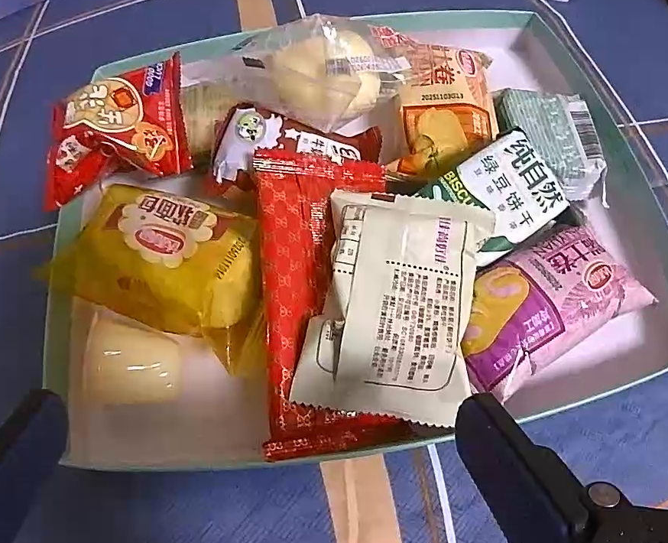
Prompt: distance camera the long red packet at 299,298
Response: ~174 millimetres

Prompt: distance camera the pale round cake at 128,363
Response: ~175 millimetres

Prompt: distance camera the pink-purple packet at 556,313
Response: ~165 millimetres

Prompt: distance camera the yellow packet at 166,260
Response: ~174 millimetres

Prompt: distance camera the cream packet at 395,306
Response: ~159 millimetres

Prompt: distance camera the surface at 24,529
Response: ~162 millimetres

